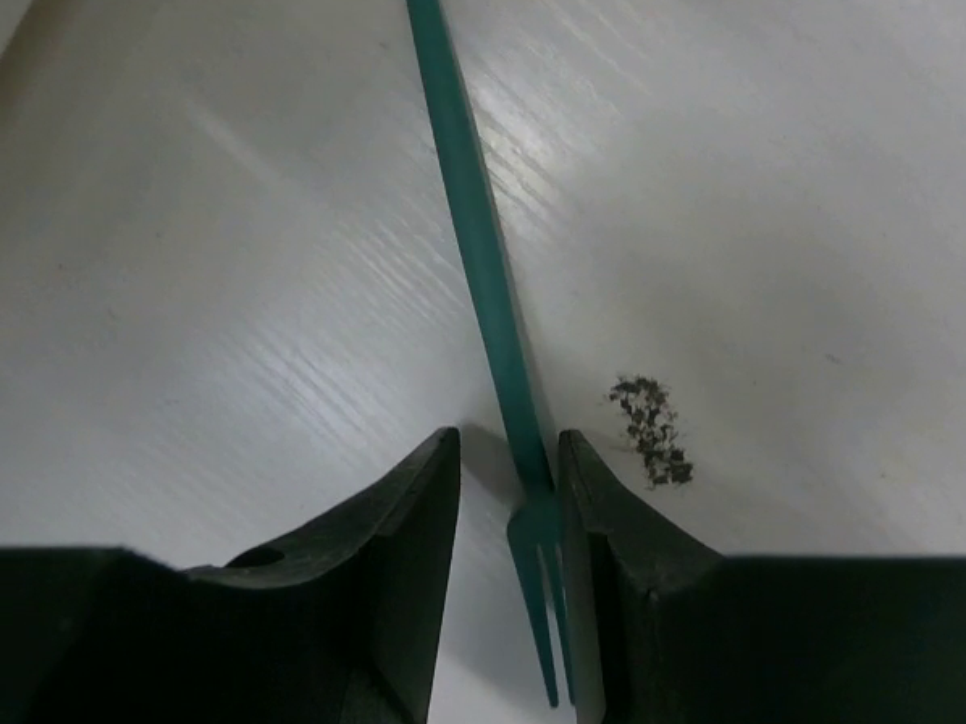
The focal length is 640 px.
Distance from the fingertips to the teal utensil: 1.0 in.
